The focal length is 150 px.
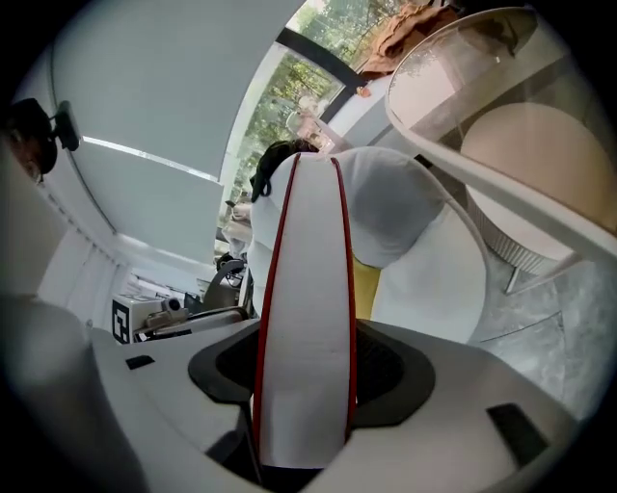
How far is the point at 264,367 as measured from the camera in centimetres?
7.2

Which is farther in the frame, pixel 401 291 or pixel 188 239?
pixel 188 239

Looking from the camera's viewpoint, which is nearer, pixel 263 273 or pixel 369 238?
pixel 369 238

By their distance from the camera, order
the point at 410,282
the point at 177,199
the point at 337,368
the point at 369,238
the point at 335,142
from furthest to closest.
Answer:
the point at 177,199 → the point at 335,142 → the point at 369,238 → the point at 410,282 → the point at 337,368

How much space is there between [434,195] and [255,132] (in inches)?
44.74

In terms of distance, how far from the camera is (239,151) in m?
0.957

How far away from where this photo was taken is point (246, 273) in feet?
3.326

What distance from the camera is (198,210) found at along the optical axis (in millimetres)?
1013

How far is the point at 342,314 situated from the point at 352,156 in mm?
307

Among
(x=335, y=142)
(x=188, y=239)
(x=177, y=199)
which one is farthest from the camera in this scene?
(x=188, y=239)

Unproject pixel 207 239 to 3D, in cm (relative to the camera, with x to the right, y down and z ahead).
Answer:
(-107.2, -8.3, 138.1)

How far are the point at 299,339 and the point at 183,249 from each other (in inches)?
87.68

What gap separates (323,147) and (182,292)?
4431 millimetres

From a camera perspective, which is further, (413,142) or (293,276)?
(413,142)

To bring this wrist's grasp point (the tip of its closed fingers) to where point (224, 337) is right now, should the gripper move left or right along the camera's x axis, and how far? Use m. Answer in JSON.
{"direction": "left", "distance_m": 0.042}

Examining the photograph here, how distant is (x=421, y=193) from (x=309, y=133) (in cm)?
46.0

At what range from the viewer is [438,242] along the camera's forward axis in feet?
0.667

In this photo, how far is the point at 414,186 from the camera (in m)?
0.208

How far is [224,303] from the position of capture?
3.524ft

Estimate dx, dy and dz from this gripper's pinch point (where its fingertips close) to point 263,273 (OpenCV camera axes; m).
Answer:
(-0.210, 0.078, 0.582)

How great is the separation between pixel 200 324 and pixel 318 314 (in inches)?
4.88

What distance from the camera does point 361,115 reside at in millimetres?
374

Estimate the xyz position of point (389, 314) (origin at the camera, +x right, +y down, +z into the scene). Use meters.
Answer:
(0.193, 0.160, 0.302)

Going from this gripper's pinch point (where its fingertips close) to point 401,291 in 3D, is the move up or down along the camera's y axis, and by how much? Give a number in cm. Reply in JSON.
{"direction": "down", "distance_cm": 4.4}

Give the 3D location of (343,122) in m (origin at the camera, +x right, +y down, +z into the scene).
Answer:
(0.138, -0.485, 0.460)

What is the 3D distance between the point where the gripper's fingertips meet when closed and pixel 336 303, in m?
0.035

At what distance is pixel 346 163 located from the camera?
28.2 centimetres
